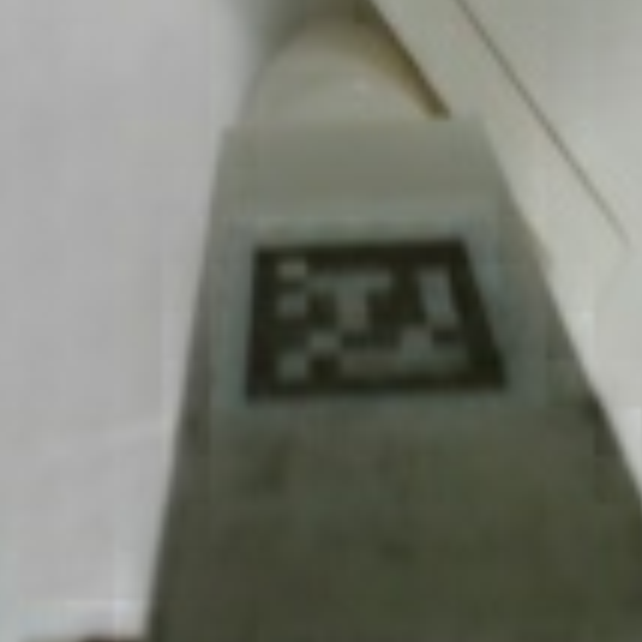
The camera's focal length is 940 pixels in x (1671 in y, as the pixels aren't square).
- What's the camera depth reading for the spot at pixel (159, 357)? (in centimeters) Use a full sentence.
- The spot at pixel (159, 357) lies at roughly 15 cm from the camera.
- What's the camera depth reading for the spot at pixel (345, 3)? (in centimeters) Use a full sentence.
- The spot at pixel (345, 3) lies at roughly 14 cm from the camera.
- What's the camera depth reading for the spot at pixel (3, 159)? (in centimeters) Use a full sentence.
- The spot at pixel (3, 159) lies at roughly 14 cm from the camera.
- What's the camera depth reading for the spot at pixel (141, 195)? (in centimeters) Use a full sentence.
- The spot at pixel (141, 195) lies at roughly 14 cm from the camera.
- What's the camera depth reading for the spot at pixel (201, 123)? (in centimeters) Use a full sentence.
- The spot at pixel (201, 123) lies at roughly 14 cm from the camera.
